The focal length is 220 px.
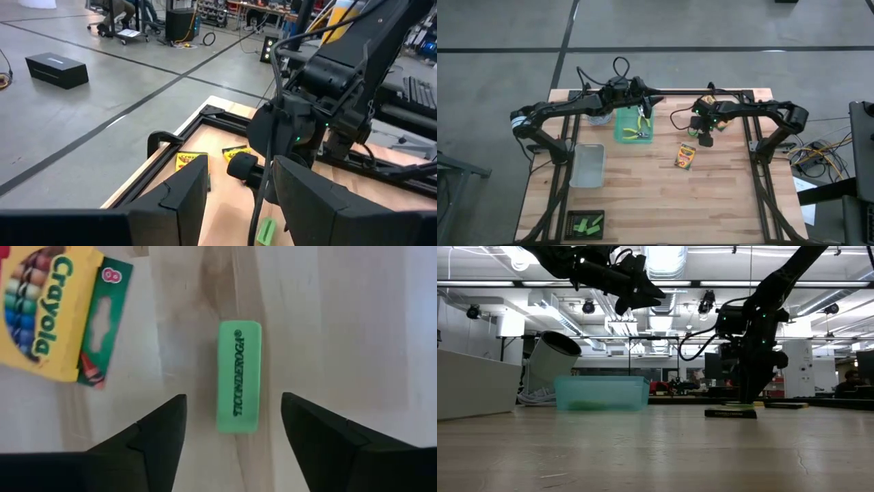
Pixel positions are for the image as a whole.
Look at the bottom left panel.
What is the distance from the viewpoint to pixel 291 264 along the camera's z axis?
0.380 feet

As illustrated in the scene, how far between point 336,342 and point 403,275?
4.7 centimetres

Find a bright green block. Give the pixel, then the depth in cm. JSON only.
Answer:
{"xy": [238, 376], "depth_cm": 11.1}

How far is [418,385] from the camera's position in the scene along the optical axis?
11.8 cm

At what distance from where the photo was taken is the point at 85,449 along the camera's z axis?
0.415ft

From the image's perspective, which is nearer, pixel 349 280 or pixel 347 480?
pixel 347 480

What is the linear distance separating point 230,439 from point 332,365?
6.8 cm

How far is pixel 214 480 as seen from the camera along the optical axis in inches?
4.94

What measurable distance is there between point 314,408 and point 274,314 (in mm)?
54

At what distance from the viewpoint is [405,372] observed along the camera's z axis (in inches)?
4.64

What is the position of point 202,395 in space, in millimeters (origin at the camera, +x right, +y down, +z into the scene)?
(-8, 15, 122)

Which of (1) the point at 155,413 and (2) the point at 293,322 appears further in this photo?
(2) the point at 293,322

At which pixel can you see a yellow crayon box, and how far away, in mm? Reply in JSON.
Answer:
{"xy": [52, 311], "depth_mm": 111}

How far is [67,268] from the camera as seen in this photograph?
0.360ft

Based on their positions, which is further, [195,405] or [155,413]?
[195,405]

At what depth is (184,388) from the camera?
0.122 m

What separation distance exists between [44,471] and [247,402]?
87 mm

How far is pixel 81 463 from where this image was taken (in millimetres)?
36

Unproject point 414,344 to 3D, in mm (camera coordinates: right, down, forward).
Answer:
(104, -12, 117)
